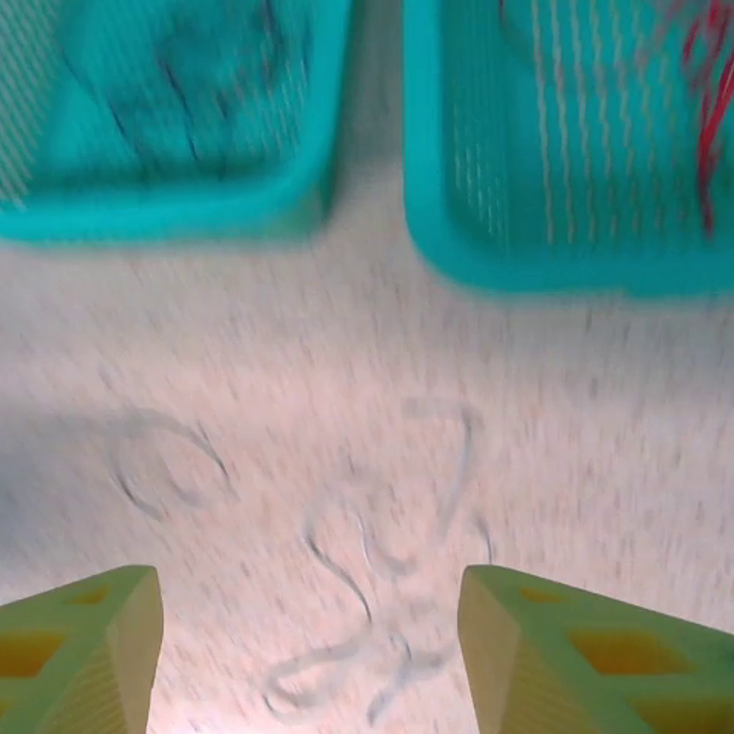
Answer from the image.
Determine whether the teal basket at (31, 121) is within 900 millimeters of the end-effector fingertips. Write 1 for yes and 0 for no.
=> 1
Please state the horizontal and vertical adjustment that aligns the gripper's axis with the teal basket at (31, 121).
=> left by 174 millimeters, up by 49 millimeters
